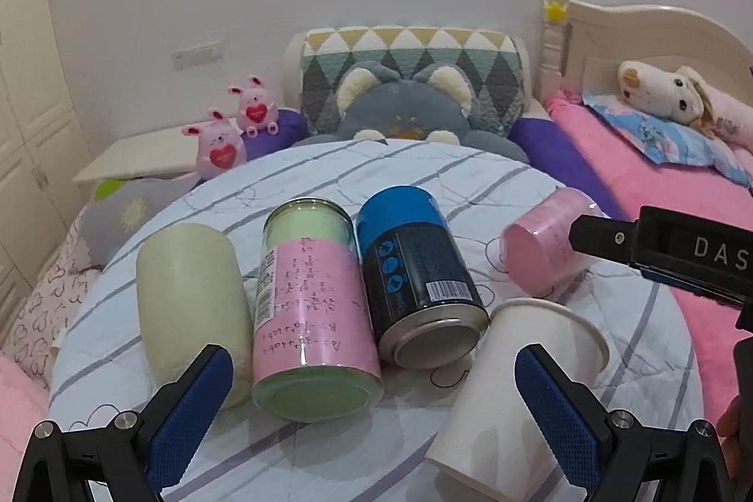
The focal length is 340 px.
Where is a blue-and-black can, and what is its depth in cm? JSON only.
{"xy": [429, 318], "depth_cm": 16.4}
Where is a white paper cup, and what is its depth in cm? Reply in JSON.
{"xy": [491, 443], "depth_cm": 11.5}
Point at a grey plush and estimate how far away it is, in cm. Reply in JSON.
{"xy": [393, 105], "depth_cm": 80.3}
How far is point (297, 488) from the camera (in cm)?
14.6
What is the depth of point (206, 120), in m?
1.256
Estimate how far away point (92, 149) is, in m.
1.373
